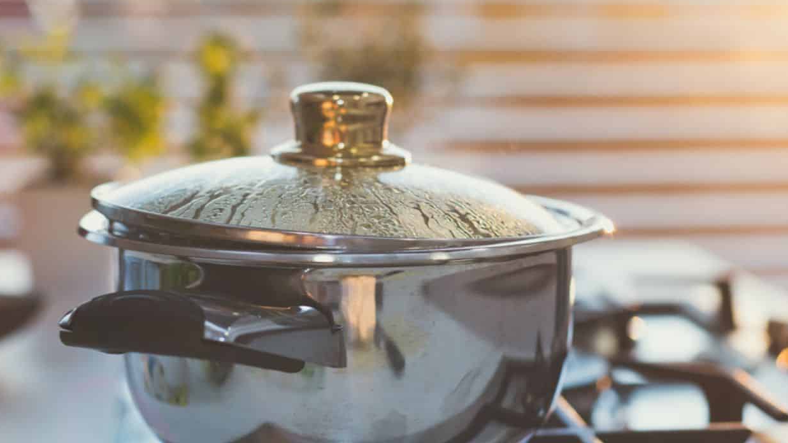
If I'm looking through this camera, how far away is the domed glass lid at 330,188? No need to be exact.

68 centimeters.

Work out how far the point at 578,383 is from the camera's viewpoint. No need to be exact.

95 centimeters.

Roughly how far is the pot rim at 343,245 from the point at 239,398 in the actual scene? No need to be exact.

8 centimeters.

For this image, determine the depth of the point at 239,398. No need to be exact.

66 centimeters.

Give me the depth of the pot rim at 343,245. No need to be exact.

64 centimeters.

